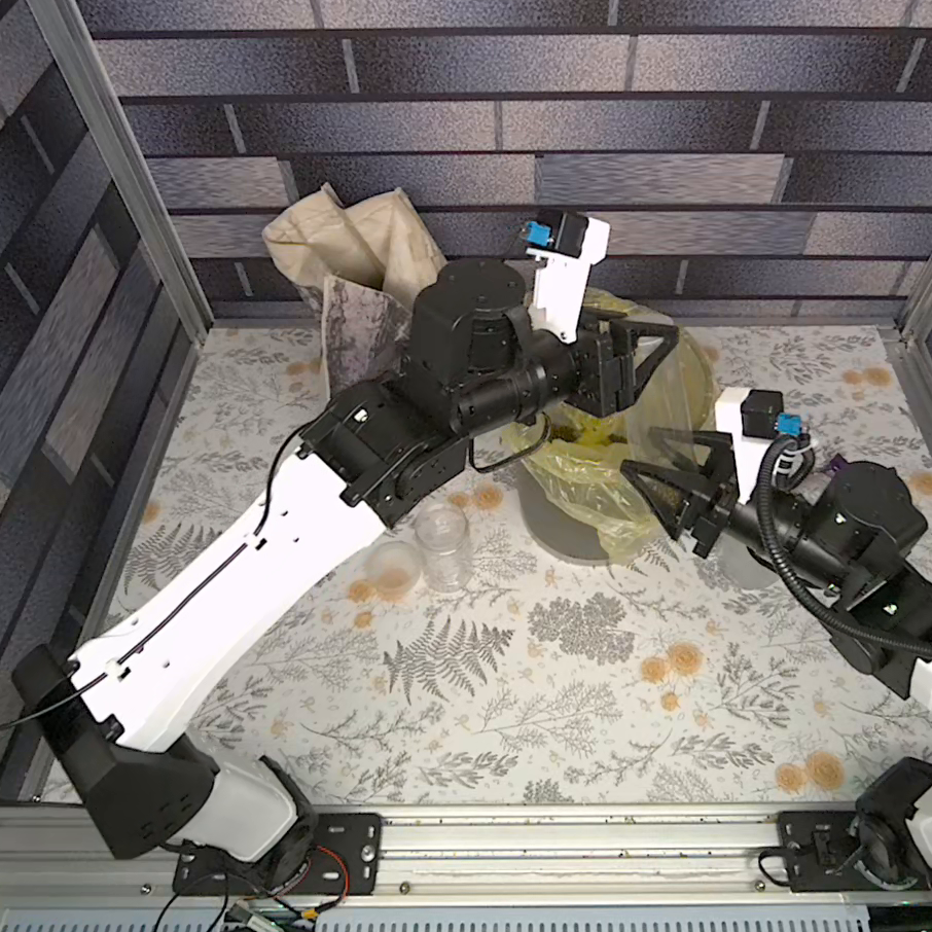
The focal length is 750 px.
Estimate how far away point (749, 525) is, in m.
0.623
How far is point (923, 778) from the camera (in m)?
0.672
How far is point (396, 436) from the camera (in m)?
0.458
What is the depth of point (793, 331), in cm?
123.2
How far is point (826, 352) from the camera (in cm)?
120.0
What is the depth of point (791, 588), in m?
0.478
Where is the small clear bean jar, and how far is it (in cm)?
(449, 562), 93.9 cm
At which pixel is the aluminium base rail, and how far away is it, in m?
(898, 837), 0.655 m
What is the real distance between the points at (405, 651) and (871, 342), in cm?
86.9
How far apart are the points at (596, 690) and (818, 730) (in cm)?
25.0
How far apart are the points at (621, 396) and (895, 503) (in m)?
0.214
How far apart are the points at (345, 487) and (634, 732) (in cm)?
55.9
